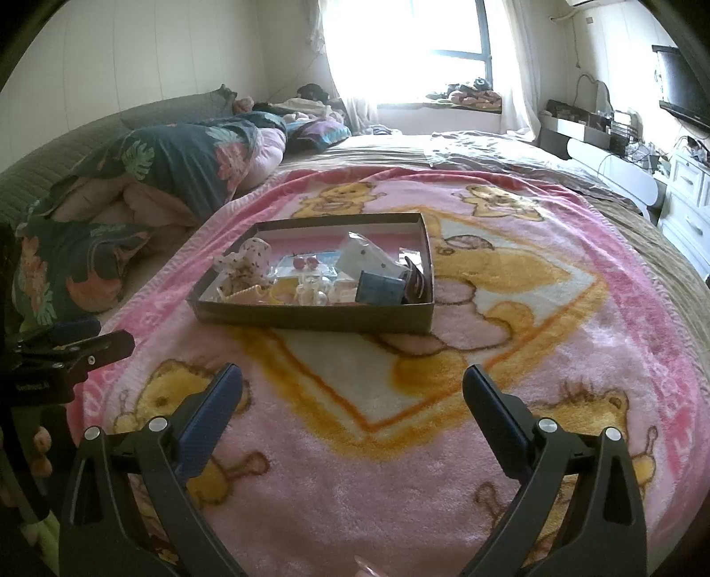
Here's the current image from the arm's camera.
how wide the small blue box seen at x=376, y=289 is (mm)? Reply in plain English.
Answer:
The small blue box seen at x=376, y=289 has a width of 27 millimetres.
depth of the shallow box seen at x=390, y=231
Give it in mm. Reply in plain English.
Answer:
The depth at the shallow box seen at x=390, y=231 is 443 millimetres.
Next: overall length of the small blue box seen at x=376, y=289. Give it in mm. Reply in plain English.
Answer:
Lengthwise, the small blue box seen at x=376, y=289 comes in at around 45 millimetres.
